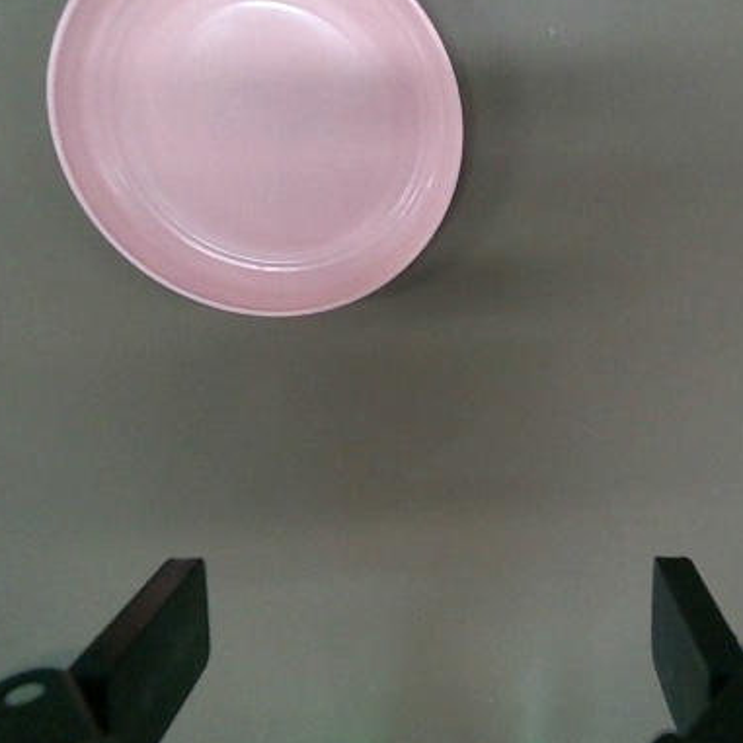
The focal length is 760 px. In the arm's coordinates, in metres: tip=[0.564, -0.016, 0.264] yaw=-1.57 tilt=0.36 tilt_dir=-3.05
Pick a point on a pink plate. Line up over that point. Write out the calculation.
Pink plate: pixel (254, 100)
Spot straight below the gripper: (440, 204)
Gap right in the image ≈ -0.092 m
Gap up in the image ≈ 0.050 m
Image right, in the arm's axes = (cos(yaw), sin(yaw)) = (cos(-1.57), sin(-1.57)) = (0.001, -1.000)
Image up, in the arm's axes = (-sin(yaw), cos(yaw)) = (1.000, 0.001)
Move = gap right × image right + gap up × image up = -0.092 × (0.001, -1.000) + 0.050 × (1.000, 0.001) = (0.050, 0.092) m
New position = tip + move = (0.564, -0.016) + (0.050, 0.092) = (0.614, 0.076) m
Distance to move = √(0.050² + 0.092²) = 0.105 m
Lined up before moving (within 0.02 m)? 0.105 ≥ 0.02, so no
